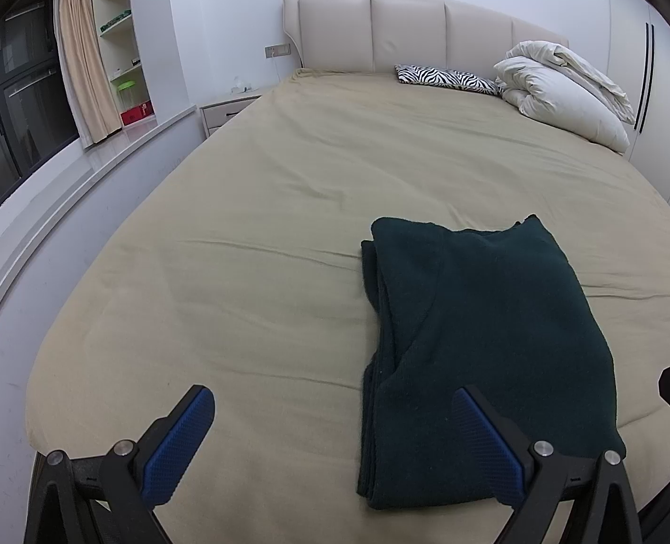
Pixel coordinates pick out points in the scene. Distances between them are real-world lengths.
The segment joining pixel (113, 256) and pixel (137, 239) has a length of 0.045m.
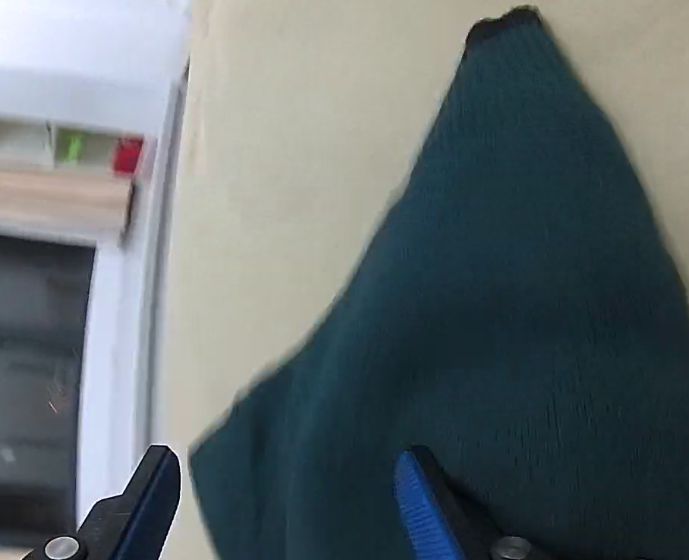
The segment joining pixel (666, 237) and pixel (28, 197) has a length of 2.690m.
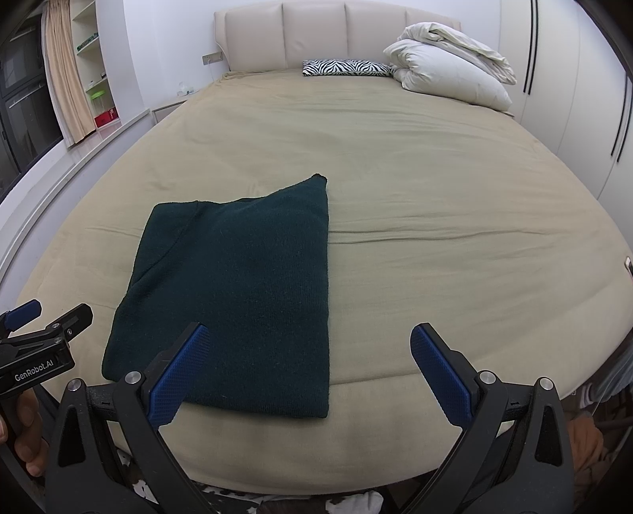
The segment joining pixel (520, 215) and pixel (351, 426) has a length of 0.478m.
